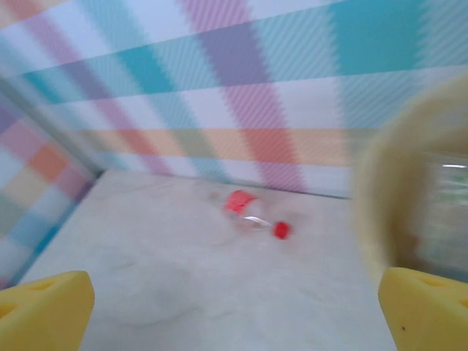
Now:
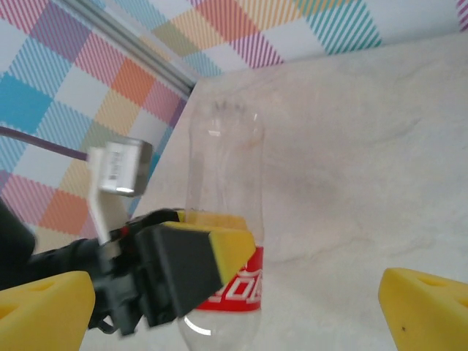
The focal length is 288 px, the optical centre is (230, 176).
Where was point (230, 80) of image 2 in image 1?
[133, 178]
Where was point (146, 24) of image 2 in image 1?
[71, 126]
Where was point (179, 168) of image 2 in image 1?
[76, 244]
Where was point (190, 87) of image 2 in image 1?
[96, 174]
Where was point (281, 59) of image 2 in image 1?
[172, 174]
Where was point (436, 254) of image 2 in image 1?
[234, 318]
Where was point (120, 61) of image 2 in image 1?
[39, 146]
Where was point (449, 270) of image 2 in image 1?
[238, 327]
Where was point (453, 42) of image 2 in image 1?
[261, 193]
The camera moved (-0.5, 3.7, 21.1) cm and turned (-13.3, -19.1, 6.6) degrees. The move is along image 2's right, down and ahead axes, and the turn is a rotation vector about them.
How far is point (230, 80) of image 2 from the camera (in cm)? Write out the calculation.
Match in image 1: (133, 178)
Lens distortion: small
Without the rotation = (133, 178) rotated by (13.3, 19.1, -6.6) degrees = (229, 117)
Parallax in y = 117 - 80 = 37 px
Pixels from centre = 117 - 176 = -59 px
Depth = (focal length * move down - pixels from centre * move ahead) / parallax = (288 * 3.7 - (-59) * 21.1) / 37 = (1065.6 - (-1244.9)) / 37 = 2310.5 / 37 = 62.4 cm
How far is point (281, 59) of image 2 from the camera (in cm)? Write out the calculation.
Match in image 1: (172, 174)
Lens distortion: small
Without the rotation = (172, 174) rotated by (13.3, 19.1, -6.6) degrees = (265, 107)
Parallax in y = 107 - 59 = 48 px
Pixels from centre = 107 - 176 = -69 px
Depth = (focal length * move down - pixels from centre * move ahead) / parallax = (288 * 3.7 - (-69) * 21.1) / 48 = (1065.6 - (-1455.9)) / 48 = 2521.5 / 48 = 52.5 cm
